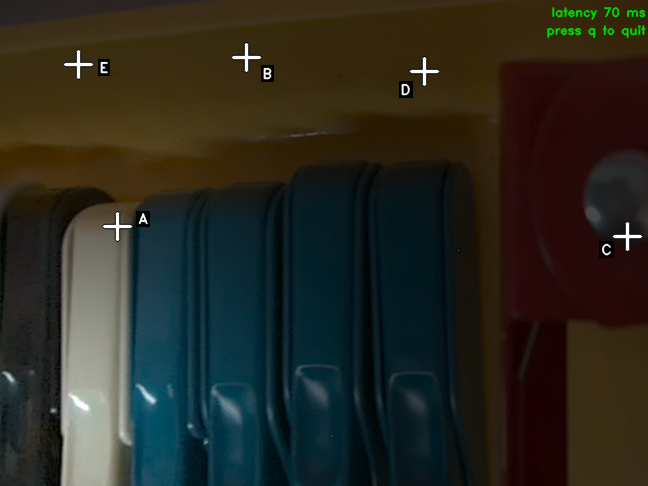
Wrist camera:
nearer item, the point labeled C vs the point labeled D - the point labeled C
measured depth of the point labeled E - 0.226 metres
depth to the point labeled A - 0.254 metres
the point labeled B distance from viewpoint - 0.209 metres
